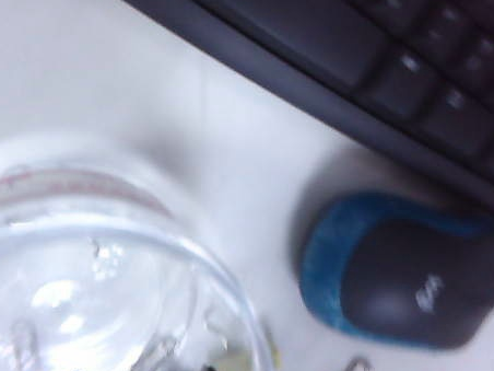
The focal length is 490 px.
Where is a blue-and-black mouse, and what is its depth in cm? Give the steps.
Location: (400, 271)
Endpoints: (390, 341), (420, 204)
Span in the image = sqrt((420 - 390)^2 + (341 - 204)^2) = 140 px
True span: about 5.0 cm
Depth = focal length * true span / span in the image = 490 * 5.0 / 140 = 17.5 cm
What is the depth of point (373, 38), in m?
0.15
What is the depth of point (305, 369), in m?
0.21
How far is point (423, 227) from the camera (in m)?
0.17
